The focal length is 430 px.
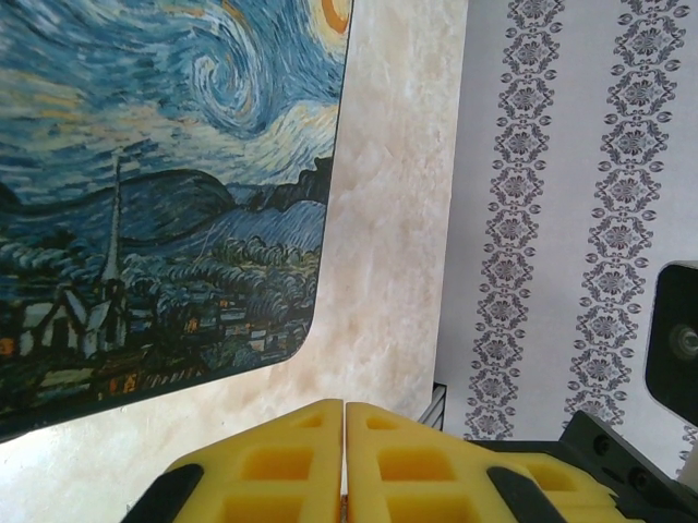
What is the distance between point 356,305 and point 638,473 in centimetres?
23.7

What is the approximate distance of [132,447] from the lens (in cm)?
17.3

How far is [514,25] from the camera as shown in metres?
0.59

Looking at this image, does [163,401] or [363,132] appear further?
[363,132]

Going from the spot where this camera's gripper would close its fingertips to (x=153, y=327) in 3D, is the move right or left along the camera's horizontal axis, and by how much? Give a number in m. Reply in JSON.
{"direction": "left", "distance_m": 0.038}

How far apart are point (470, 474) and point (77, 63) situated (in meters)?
0.09

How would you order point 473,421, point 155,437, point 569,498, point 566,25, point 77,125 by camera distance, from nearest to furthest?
point 77,125 < point 569,498 < point 155,437 < point 566,25 < point 473,421

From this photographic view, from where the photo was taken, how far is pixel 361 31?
300 mm

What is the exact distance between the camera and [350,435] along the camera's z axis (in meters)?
0.07

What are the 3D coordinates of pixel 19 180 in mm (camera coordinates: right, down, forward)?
(-46, -12, 61)

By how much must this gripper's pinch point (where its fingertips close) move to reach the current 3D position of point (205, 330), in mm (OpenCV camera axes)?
(-32, -19, 4)

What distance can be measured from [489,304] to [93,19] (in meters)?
0.63

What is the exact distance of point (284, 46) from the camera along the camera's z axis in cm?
10.9

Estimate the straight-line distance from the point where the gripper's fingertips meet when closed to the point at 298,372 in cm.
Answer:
19.3

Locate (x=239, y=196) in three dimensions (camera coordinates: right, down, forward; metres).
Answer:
(-0.024, -0.016, 0.102)

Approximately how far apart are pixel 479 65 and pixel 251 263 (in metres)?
0.62

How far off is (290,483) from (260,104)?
0.275ft

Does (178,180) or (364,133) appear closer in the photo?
(178,180)

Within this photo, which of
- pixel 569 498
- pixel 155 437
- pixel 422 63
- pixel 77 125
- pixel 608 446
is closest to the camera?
pixel 77 125

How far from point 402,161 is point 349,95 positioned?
0.12m

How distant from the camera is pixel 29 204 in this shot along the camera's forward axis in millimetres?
63

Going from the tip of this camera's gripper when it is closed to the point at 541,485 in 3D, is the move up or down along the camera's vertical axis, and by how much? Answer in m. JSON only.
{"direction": "down", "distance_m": 0.026}

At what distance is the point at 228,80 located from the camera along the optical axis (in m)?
0.09

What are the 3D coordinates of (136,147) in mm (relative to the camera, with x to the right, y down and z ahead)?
(-37, -21, 77)

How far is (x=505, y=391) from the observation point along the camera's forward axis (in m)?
0.64

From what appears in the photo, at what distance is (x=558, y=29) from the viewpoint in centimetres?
56.4
